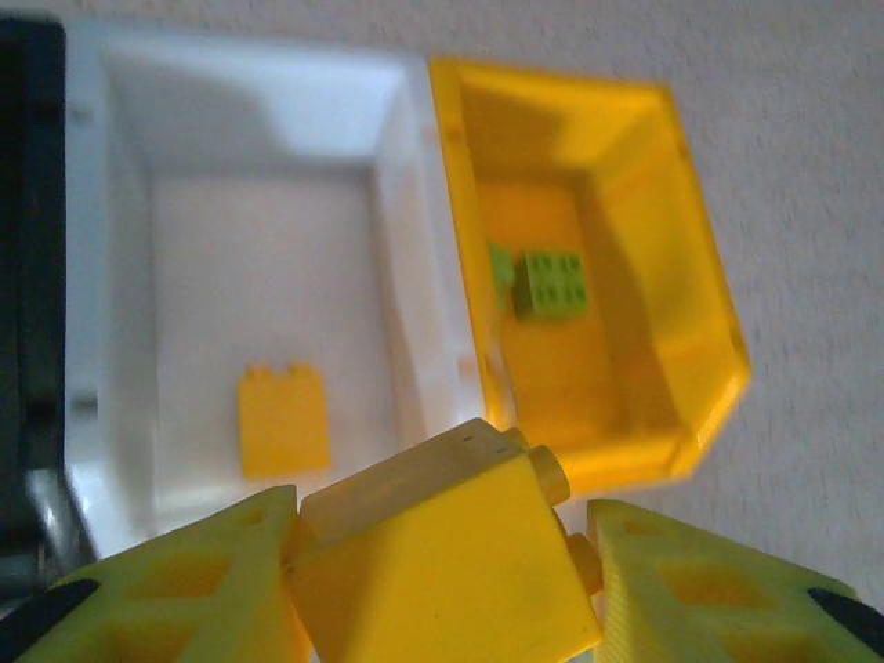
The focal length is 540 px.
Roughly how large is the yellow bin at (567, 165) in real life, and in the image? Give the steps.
True size: about 18.2 cm
Edge pixels: (564, 77), (634, 484)
Size in the image = sqrt((634 - 564)^2 + (484 - 77)^2) = 413 px
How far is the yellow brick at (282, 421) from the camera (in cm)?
19.8
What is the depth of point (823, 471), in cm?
32.1
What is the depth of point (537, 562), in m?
0.08
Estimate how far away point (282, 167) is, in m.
0.25
